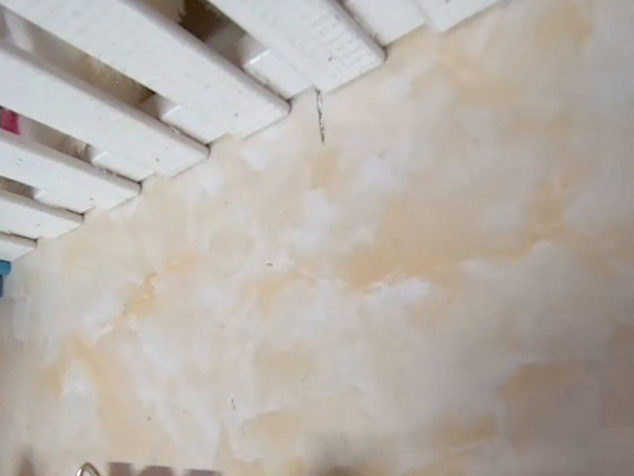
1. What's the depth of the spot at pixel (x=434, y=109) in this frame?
6.3 in
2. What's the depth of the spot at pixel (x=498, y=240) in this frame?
5.6 in
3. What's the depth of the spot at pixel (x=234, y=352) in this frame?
7.0 in
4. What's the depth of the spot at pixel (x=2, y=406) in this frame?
9.4 in
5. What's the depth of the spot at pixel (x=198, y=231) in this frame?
7.7 in
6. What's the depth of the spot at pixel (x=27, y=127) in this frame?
7.6 in
